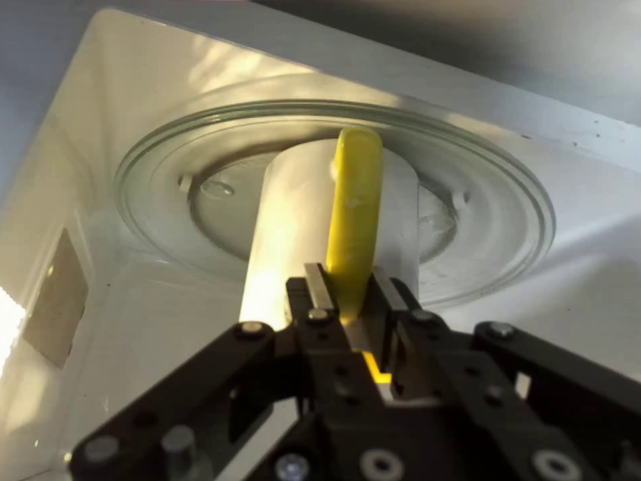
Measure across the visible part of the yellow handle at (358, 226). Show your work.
Actual size ~ 1.6 cm
Endpoints: (330, 224), (377, 228)
Apparent size = sqrt((377 - 330)**2 + (228 - 224)**2) = 47 px
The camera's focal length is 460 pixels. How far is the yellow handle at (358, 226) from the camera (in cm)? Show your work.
Depth = focal length * actual size / apparent size = 460 * 1.6 / 47 = 15.7 cm
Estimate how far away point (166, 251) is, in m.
0.369
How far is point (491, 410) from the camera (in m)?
0.084
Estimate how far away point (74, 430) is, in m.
0.360
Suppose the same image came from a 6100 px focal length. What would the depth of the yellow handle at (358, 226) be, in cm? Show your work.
Depth = focal length * actual size / apparent size = 6100 * 1.6 / 47 = 207.7 cm
